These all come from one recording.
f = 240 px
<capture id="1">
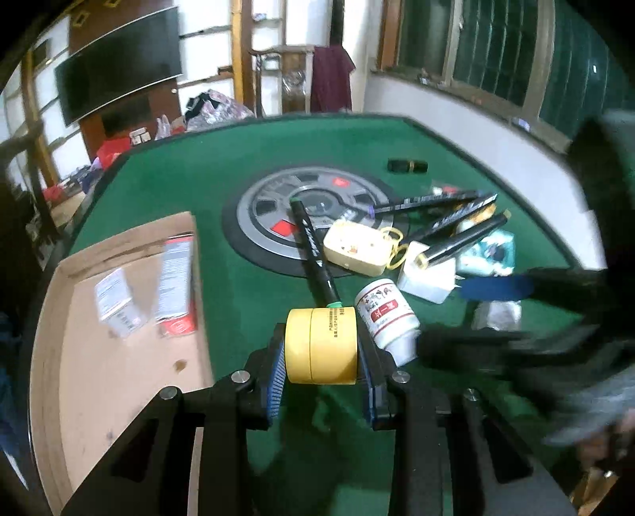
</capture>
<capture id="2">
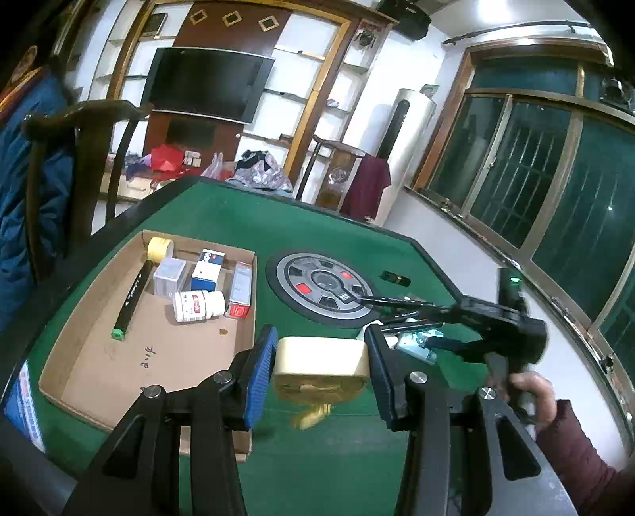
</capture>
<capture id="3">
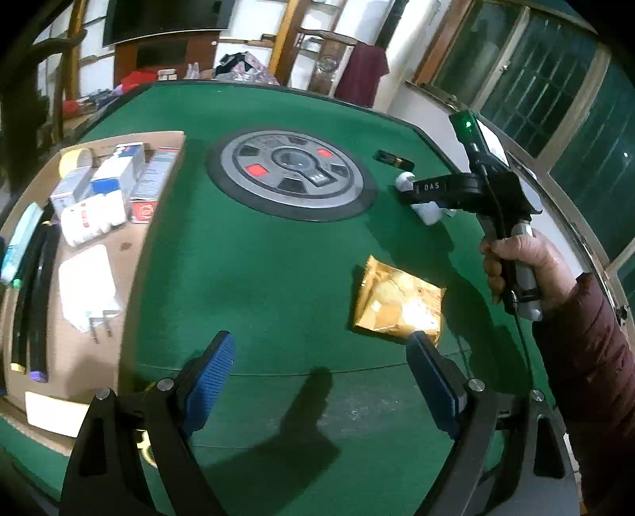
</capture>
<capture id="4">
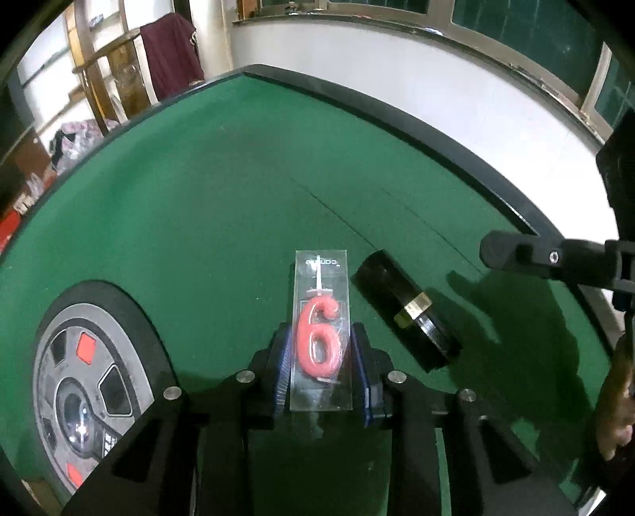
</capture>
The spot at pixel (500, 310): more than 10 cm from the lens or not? yes
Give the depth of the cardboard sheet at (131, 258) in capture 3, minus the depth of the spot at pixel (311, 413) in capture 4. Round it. 4 cm
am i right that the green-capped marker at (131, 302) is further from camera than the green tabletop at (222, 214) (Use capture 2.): no
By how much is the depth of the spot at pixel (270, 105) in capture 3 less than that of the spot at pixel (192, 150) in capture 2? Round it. 148 cm
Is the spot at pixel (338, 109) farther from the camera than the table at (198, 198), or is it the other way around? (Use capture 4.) the spot at pixel (338, 109)
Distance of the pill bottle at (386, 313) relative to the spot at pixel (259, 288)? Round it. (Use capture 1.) 11 cm
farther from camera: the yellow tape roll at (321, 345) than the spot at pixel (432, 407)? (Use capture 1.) yes
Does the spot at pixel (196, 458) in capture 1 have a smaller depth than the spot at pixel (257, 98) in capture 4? yes
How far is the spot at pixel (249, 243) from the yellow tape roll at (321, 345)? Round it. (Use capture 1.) 17 cm
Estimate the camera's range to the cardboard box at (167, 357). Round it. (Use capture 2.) 21 cm
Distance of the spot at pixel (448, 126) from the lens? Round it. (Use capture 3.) 123 cm
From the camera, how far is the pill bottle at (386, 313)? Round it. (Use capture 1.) 16 cm
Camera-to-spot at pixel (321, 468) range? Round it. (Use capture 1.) 12 cm
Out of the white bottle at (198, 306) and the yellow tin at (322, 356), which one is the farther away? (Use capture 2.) the white bottle
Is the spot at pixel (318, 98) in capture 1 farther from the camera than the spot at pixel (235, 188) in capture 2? yes
